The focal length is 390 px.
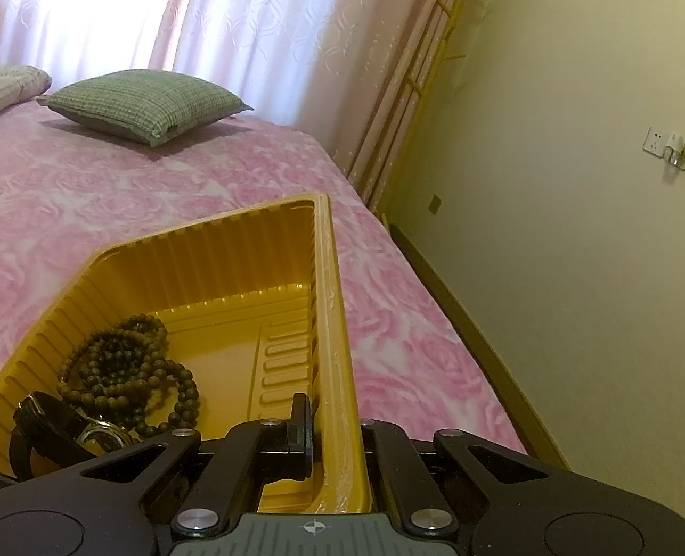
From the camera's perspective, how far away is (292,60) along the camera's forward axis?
163.7 cm

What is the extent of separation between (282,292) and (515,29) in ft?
6.084

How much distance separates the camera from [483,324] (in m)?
1.559

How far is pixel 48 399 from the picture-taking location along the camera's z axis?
0.448ft

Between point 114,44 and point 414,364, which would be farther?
point 114,44

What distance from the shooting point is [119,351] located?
0.783ft

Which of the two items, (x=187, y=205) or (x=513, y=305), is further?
(x=513, y=305)

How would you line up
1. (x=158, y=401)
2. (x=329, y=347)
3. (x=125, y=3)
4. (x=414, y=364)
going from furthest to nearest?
(x=125, y=3), (x=414, y=364), (x=158, y=401), (x=329, y=347)

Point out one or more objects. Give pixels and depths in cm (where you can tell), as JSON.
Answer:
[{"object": "dark bead necklace", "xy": [128, 362]}, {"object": "yellow plastic tray", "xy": [334, 314], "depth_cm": 14.7}, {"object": "black-strapped watch", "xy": [64, 430], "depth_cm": 13.4}]

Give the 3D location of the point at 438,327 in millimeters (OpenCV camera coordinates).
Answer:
(112, 56, 451)

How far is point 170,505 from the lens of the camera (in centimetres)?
6.0

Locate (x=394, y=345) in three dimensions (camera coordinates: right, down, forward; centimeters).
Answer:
(5.3, 6.7, 39.0)

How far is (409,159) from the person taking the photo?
2.092 metres

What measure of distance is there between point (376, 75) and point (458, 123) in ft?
1.556

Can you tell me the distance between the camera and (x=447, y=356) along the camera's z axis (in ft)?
1.326

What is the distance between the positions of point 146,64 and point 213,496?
1.893 meters

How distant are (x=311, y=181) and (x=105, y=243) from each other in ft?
1.578

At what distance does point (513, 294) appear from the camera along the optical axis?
4.666 feet
